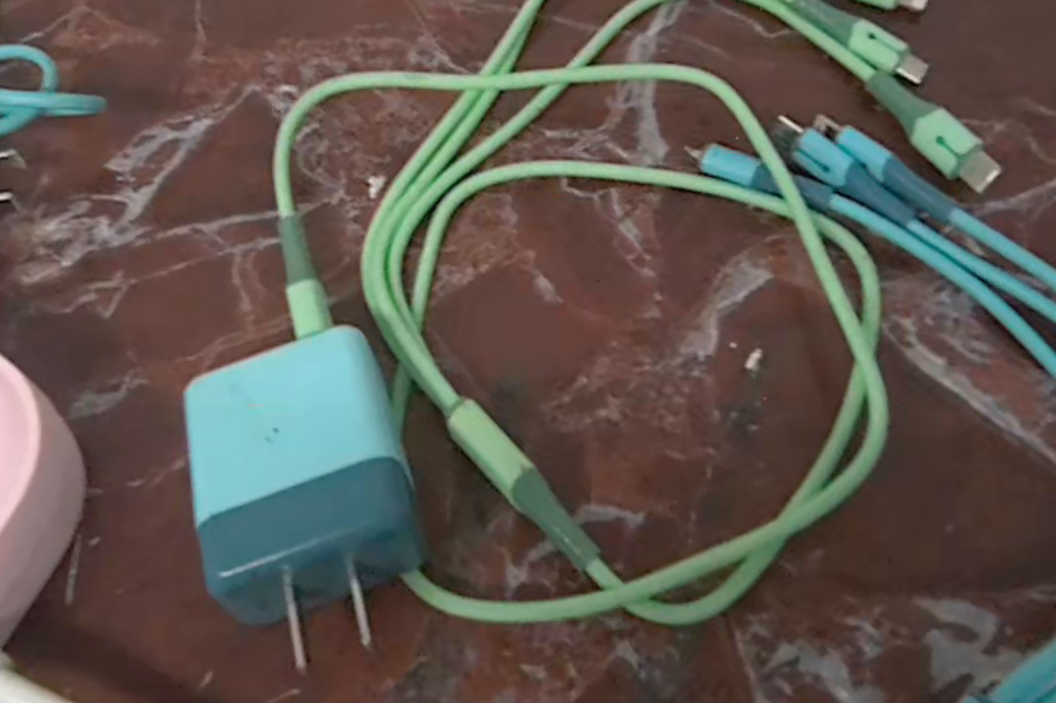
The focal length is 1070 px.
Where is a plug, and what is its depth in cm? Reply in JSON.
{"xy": [296, 459], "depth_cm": 21.0}
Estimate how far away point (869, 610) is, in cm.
21.7
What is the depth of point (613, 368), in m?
0.248
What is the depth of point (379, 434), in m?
0.212
